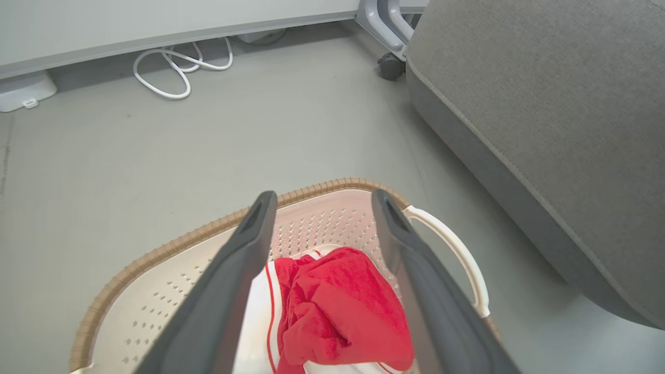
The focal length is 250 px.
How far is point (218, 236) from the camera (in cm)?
22.0
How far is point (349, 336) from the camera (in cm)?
23.0
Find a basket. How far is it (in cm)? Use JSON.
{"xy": [171, 247], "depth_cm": 19.8}
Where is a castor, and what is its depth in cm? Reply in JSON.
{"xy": [389, 66], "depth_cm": 60.5}
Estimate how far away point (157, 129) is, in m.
0.433
